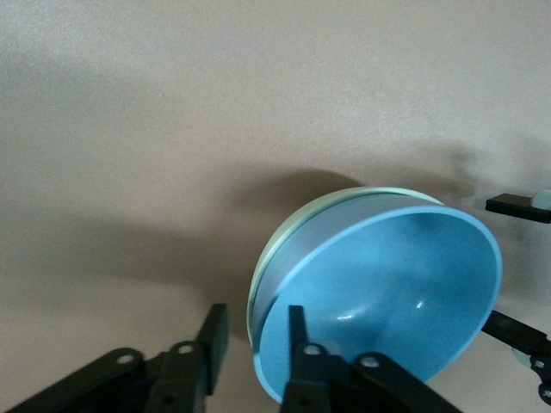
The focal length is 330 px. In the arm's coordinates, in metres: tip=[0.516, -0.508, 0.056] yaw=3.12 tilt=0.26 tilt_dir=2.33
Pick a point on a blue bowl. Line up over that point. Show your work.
Blue bowl: pixel (396, 284)
Going straight down, the gripper lands at: (257, 336)
Error right in the picture: about 0.097 m
Error up in the picture: about -0.003 m
Picture right, in the arm's axes = (cos(yaw), sin(yaw)) = (cos(3.12), sin(3.12)) = (-1.000, 0.022)
Picture up, in the arm's axes = (-sin(yaw), cos(yaw)) = (-0.022, -1.000)
Move = error right * picture right + error up * picture up = 0.097 * (-1.000, 0.022) + (-0.003) * (-0.022, -1.000) = (-0.097, 0.005) m
Goal = tip + move = (0.516, -0.508) + (-0.097, 0.005) = (0.419, -0.503) m
Distance to move = sqrt((-0.097)^2 + 0.005^2) = 0.097 m
Lined up to begin with (within 0.02 m)? 0.097 >= 0.02, so no
